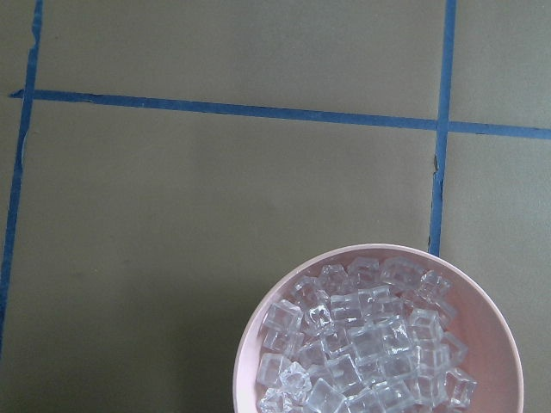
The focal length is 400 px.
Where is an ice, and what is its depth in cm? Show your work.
Location: (272, 363)
Edge pixels: (264, 384), (279, 354)
Size in pixels = sqrt((279 - 264)**2 + (384 - 354)**2) = 34 px
Real size ~ 2.6 cm
Distance = focal length * real size / size in pixels = 400 * 2.6 / 34 = 30.6 cm
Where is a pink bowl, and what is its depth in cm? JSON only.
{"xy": [492, 361], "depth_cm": 30.0}
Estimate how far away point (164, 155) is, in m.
0.386
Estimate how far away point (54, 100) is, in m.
0.390
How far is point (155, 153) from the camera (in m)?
0.387
